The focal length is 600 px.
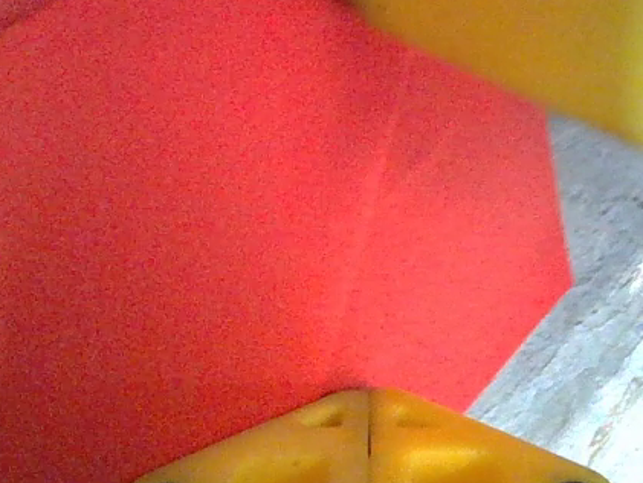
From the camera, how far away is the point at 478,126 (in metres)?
0.09

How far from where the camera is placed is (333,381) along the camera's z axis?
0.09m

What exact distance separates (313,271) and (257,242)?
0.035 ft

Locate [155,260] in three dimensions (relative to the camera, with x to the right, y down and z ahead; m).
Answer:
(-0.018, 0.002, 0.066)

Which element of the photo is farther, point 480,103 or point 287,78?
point 480,103

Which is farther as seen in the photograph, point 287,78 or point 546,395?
point 546,395

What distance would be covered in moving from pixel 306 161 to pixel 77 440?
0.04 m

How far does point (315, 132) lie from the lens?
73 mm

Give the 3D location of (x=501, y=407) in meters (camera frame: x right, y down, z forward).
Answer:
(0.038, 0.035, 0.126)

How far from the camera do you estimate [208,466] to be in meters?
0.07

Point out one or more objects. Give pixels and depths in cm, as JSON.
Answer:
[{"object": "sheet", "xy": [168, 214], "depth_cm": 6.5}]

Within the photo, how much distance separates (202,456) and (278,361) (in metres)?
0.01

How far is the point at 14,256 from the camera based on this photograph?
2.24 inches

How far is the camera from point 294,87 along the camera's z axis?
2.73 inches

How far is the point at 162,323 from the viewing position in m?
0.07

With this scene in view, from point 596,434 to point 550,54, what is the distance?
148 mm

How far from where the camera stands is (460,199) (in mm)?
96
